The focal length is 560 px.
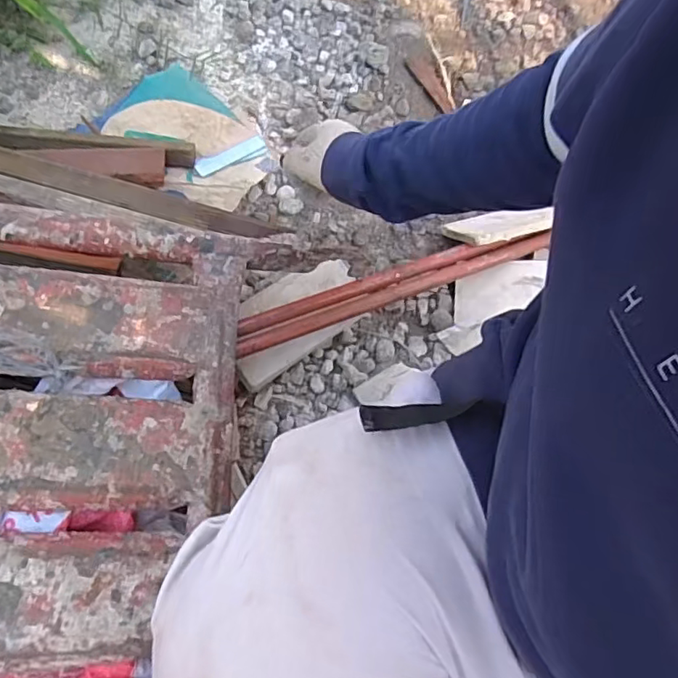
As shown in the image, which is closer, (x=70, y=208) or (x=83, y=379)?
(x=83, y=379)

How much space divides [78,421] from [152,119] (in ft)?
1.672

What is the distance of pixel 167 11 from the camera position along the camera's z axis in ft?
2.908

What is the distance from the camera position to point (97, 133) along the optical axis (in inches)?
31.50

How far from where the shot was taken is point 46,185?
68.0 cm

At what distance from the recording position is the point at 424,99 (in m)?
0.915

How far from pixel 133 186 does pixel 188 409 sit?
0.333 metres

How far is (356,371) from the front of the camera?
788 mm

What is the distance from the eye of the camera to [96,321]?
53.2cm

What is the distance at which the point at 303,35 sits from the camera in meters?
0.908

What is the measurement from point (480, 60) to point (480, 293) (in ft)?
1.375

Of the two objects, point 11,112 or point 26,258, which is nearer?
point 26,258

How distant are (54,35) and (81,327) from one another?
24.52 inches

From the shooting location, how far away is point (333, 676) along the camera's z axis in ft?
1.235

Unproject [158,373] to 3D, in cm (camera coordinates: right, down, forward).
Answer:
(-18.5, 3.4, 55.2)

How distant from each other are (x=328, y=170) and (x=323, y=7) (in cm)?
54.6

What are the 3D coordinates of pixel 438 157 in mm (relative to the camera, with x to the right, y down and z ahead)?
(82, -158, 491)

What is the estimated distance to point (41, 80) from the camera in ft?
2.698

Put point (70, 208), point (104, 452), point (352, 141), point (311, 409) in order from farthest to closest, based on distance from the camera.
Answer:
1. point (311, 409)
2. point (70, 208)
3. point (352, 141)
4. point (104, 452)

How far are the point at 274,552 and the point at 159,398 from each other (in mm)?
243

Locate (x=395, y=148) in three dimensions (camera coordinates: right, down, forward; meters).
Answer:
(0.050, -0.179, 0.523)

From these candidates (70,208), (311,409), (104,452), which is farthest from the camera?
(311,409)

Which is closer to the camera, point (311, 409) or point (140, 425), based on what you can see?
point (140, 425)
